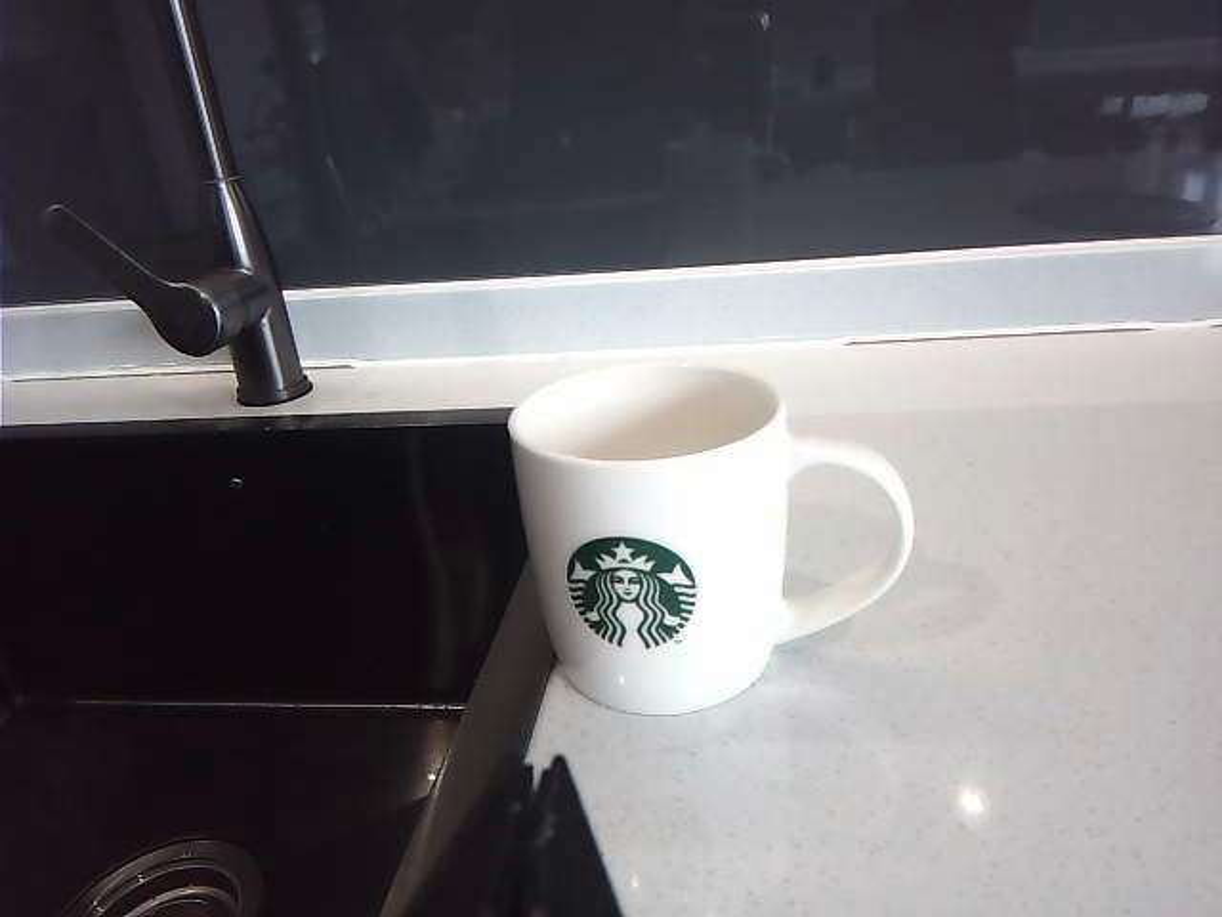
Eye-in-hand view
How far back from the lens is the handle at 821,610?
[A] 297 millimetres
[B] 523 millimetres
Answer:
A
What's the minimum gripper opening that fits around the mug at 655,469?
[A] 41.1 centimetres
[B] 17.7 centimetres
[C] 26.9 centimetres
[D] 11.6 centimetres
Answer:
D
